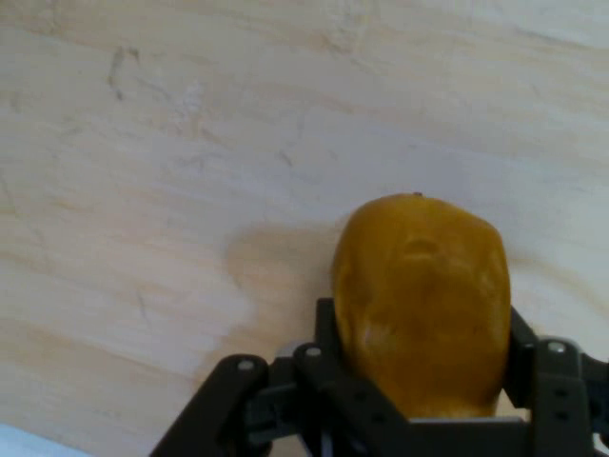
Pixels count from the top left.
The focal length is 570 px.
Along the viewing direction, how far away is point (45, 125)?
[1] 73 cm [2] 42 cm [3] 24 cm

[3]

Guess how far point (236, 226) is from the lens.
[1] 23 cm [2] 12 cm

[1]

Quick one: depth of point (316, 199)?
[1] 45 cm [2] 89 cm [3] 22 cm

[3]

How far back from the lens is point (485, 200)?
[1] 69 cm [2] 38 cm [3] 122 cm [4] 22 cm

[4]

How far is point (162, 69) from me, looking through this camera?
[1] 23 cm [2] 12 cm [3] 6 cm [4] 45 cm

[1]

